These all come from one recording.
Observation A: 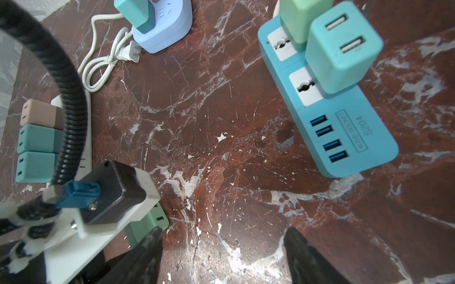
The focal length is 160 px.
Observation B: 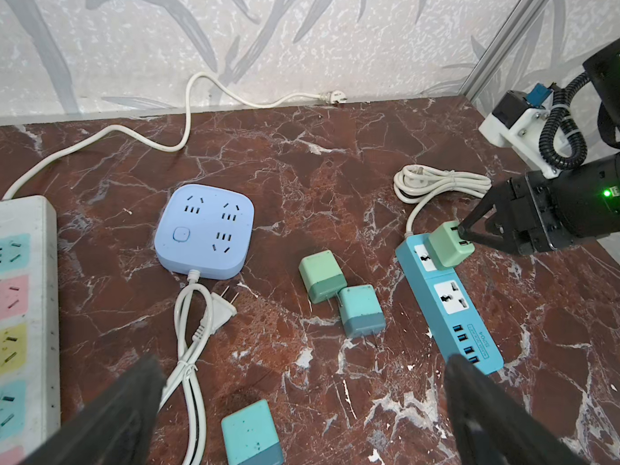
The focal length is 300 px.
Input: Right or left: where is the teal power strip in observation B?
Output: Right
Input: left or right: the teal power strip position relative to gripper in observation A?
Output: Right
